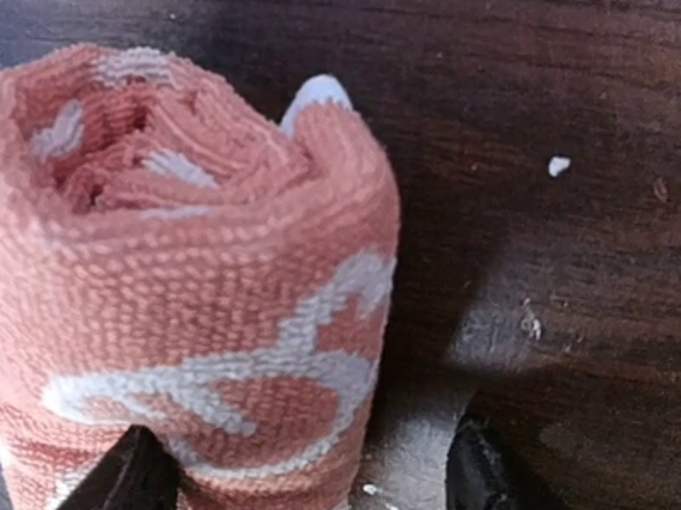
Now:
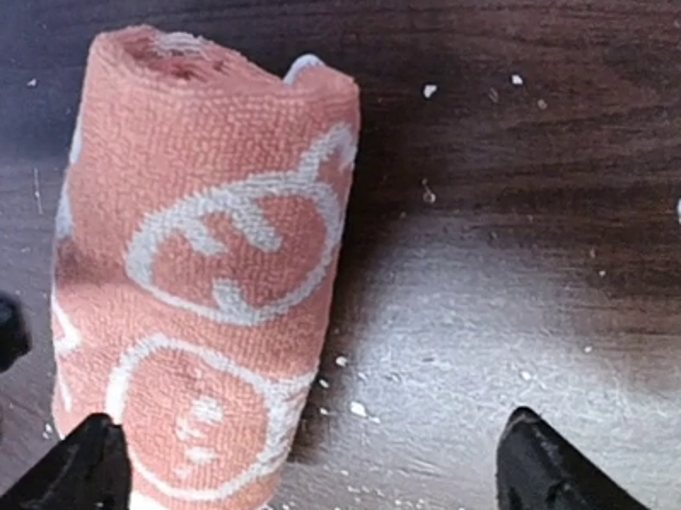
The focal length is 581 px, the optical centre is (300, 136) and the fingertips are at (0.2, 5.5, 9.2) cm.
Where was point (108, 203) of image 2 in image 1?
out of view
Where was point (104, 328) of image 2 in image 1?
[37, 452]
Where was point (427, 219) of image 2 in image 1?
[522, 353]
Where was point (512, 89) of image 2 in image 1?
out of view
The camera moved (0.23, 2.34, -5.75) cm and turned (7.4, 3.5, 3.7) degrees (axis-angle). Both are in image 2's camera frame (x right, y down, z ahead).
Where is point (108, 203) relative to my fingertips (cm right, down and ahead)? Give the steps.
Match in image 1: out of view, so can't triangulate
Depth by eye: about 11.3 cm
Right of the camera: about -3.9 cm
Down from the camera: about 1.4 cm
From the fingertips = (right, down, depth) - fingertips = (-3.9, 1.4, 11.3) - (0.2, 5.5, 9.2) = (-4.1, -4.1, 2.1) cm
Is that point where the fingertips would close? no
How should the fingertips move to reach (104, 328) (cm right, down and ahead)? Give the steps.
Match in image 1: (37, 452)
Lens distortion: too large to triangulate
Depth by eye: about 13.5 cm
Right of the camera: about -4.9 cm
Down from the camera: about 4.8 cm
From the fingertips = (right, down, depth) - fingertips = (-4.9, 4.8, 13.5) - (0.2, 5.5, 9.2) = (-5.1, -0.7, 4.3) cm
Is that point where the fingertips would close? no
